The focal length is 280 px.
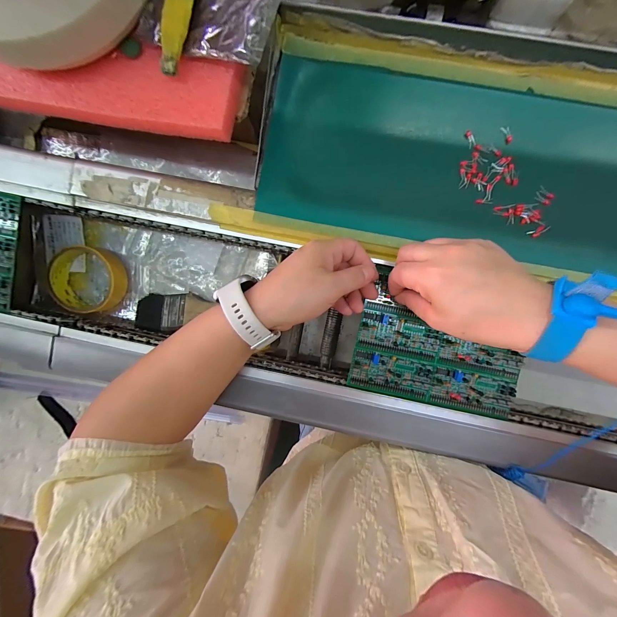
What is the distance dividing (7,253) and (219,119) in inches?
10.79

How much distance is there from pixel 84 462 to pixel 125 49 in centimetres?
34.5

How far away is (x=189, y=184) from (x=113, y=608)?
321mm

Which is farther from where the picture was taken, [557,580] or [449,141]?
[449,141]

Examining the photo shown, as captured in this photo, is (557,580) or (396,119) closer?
(557,580)

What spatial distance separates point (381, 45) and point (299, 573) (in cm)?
43.5

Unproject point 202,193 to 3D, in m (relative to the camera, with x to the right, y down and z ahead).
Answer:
(-0.106, -0.115, 0.279)

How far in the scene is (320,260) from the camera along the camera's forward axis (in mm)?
227

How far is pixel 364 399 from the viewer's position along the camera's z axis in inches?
11.61

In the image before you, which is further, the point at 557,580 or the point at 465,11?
the point at 465,11

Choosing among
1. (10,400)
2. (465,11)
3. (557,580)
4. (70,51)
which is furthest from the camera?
(10,400)

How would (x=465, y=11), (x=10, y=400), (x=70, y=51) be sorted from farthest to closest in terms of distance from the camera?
(x=10, y=400), (x=465, y=11), (x=70, y=51)

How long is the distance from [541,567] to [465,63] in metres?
0.407

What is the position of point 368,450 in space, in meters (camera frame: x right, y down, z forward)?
(0.065, 0.154, 0.302)

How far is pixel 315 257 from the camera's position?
228 millimetres

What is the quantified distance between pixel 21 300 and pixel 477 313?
511 millimetres

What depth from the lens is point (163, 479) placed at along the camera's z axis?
22.4cm

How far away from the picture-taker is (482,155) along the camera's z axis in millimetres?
264

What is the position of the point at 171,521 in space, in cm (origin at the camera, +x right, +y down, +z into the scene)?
(-10.1, 15.7, 20.6)

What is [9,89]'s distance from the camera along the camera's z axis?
253 millimetres

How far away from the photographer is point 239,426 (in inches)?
21.05

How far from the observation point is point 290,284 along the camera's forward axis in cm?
22.2

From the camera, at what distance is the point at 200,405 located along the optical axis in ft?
0.856
